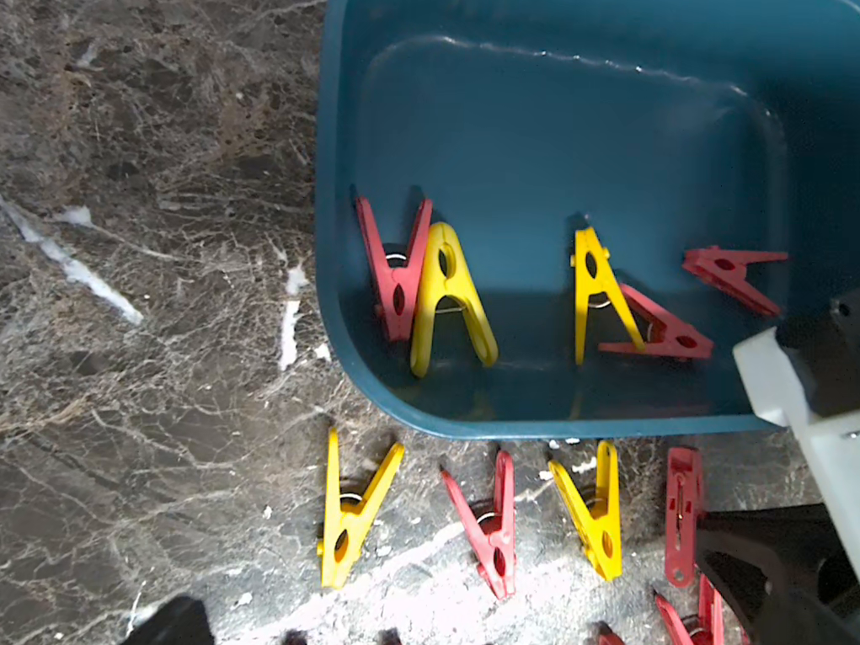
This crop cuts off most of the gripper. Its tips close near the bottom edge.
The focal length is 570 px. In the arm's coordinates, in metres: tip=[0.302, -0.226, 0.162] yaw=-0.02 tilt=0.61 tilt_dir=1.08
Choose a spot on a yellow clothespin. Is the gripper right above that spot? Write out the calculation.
Yellow clothespin: pixel (349, 524)
Where the gripper would land: (369, 451)
Offset right in the picture ≈ -0.010 m
Offset up in the picture ≈ -0.023 m
Picture right, in the arm's axes = (cos(yaw), sin(yaw)) = (cos(-0.02), sin(-0.02)) = (1.000, -0.020)
Picture up, in the arm's axes = (-sin(yaw), cos(yaw)) = (0.020, 1.000)
Move = offset right * picture right + offset up * picture up = -0.010 * (1.000, -0.020) + (-0.023) * (0.020, 1.000) = (-0.010, -0.023) m
Goal = tip + move = (0.302, -0.226) + (-0.010, -0.023) = (0.292, -0.249) m
Length of the move = sqrt((-0.010)^2 + (-0.023)^2) = 0.025 m
Lined up (within 0.02 m)? 0.025 >= 0.02, so no
